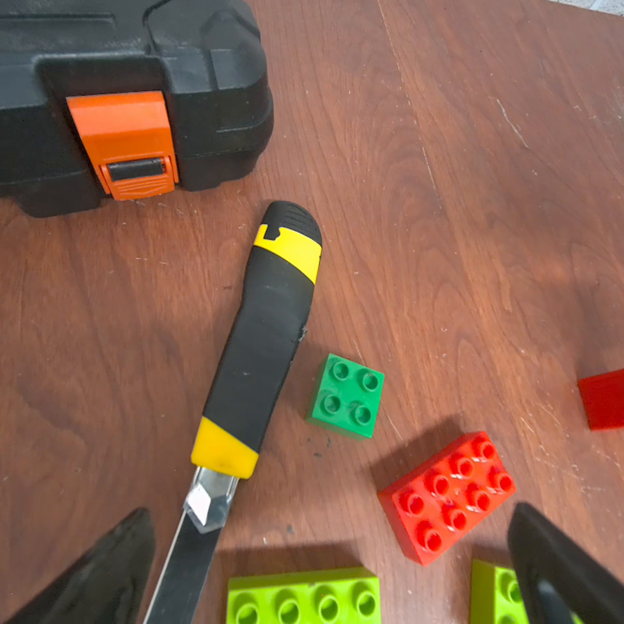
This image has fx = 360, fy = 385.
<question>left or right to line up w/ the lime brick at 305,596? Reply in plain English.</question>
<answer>The answer is left.</answer>
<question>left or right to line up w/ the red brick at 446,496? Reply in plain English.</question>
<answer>The answer is right.</answer>
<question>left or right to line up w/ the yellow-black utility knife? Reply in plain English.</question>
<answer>The answer is left.</answer>
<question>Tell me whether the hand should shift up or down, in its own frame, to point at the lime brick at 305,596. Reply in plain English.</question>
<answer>You'd move down.</answer>
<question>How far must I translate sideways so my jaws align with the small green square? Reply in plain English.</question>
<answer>Around 0.2 inches to the right.</answer>
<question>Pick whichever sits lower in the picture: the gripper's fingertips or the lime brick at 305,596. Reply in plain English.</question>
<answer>The lime brick at 305,596 is lower in the picture.</answer>
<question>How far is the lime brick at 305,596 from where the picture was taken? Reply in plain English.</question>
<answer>5.8 inches.</answer>
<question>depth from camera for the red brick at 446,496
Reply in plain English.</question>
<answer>The depth is 6.8 inches.</answer>
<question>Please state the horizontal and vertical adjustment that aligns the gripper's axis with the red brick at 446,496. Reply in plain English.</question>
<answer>Go 2.1 inches to the right and 2.5 inches down.</answer>
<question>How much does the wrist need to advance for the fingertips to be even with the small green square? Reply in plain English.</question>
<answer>Roughly 3.2 inches.</answer>
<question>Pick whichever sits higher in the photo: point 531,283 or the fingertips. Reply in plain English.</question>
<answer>Point 531,283 is higher in the photo.</answer>
